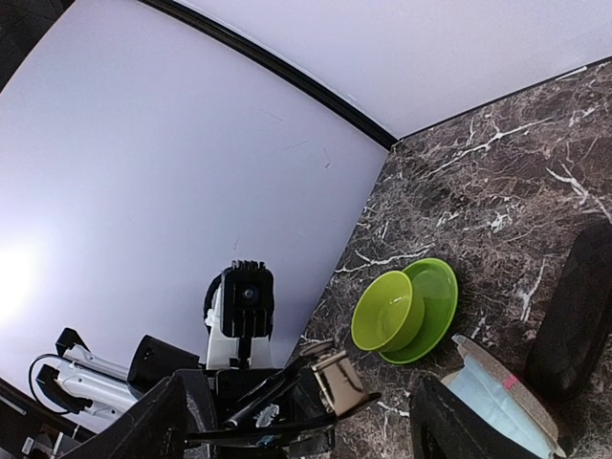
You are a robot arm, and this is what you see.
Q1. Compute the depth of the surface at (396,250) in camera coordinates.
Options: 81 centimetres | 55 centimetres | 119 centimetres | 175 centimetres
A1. 55 centimetres

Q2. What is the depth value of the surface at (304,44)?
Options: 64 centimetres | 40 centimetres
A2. 64 centimetres

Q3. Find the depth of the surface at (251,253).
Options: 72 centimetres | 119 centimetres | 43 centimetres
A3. 72 centimetres

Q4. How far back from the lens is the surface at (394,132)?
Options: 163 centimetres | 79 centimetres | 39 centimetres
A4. 79 centimetres

